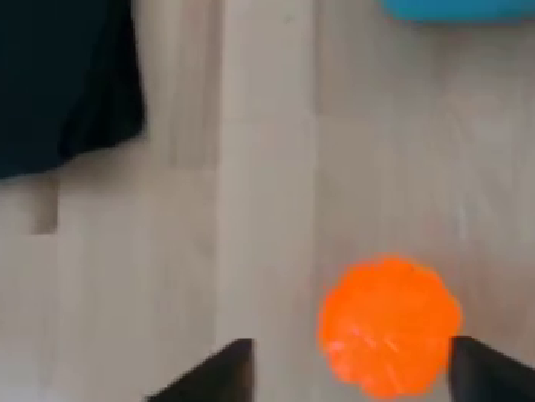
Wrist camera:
The arm's lateral step to align the jaws with the orange ball at (390, 327) is 1.9 centimetres to the right.
Projected onto the approach axis, the distance from the fingertips to the orange ball at (390, 327) comes to 5.4 centimetres.
